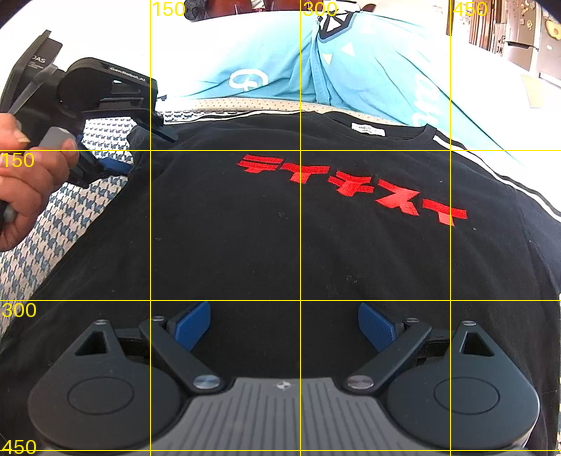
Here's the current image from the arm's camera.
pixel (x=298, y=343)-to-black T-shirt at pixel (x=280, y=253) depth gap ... 4.2 cm
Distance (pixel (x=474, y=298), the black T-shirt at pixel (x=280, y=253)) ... 14.2 cm
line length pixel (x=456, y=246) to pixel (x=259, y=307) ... 15.4 cm
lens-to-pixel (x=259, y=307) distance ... 15.1 cm
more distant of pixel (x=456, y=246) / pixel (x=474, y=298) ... Pixel (x=456, y=246)
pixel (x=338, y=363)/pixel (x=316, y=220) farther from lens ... Pixel (x=316, y=220)
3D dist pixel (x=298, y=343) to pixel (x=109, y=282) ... 14.1 cm
